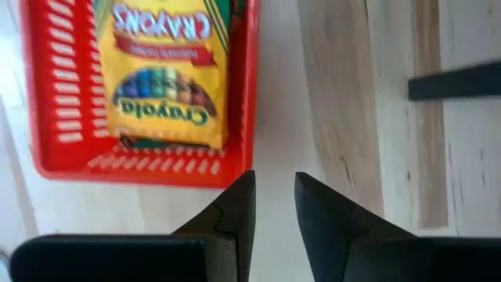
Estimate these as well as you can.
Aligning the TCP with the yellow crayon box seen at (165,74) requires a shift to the left.
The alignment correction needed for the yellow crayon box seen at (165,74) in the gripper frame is 2.2 in to the left and 1.7 in up.
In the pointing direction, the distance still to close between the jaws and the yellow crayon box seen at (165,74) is 1.7 in.
